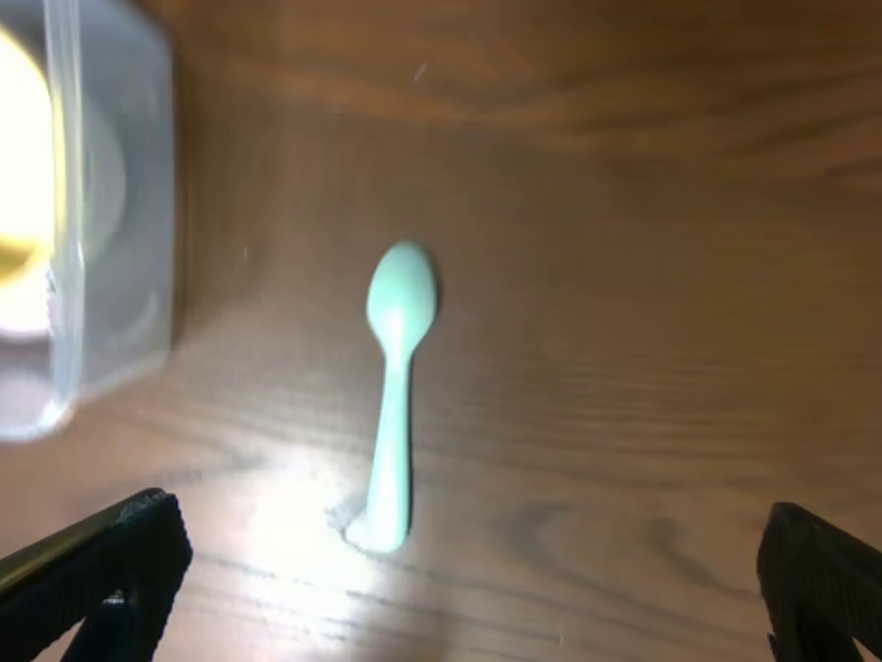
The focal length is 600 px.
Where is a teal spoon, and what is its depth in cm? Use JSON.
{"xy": [401, 303], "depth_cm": 29.4}
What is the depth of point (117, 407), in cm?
31.8
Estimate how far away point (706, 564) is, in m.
0.316
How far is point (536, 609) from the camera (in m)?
0.323
